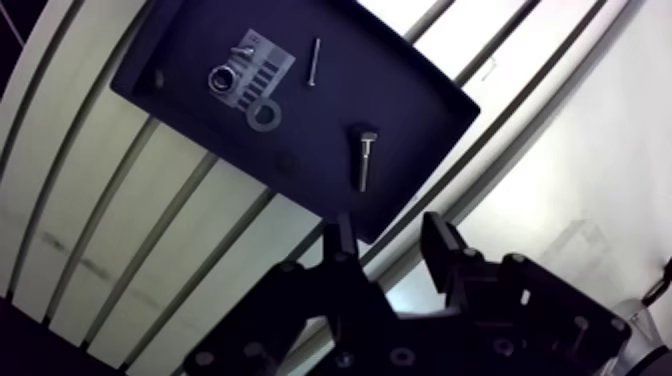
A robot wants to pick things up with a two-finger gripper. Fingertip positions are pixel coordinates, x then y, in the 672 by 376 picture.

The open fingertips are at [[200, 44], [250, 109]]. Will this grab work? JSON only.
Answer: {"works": true}

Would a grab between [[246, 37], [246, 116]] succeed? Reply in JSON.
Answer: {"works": false, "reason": "slips"}

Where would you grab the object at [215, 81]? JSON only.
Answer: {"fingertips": [[205, 55], [243, 99]]}

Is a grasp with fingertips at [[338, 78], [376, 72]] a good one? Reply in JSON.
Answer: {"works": false, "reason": "misses"}

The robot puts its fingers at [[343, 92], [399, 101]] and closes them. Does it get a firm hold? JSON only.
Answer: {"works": false, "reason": "misses"}

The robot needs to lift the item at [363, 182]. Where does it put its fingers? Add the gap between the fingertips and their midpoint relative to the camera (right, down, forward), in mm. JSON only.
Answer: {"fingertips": [[336, 137], [391, 144]], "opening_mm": 39, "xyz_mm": [30, -35, 262]}

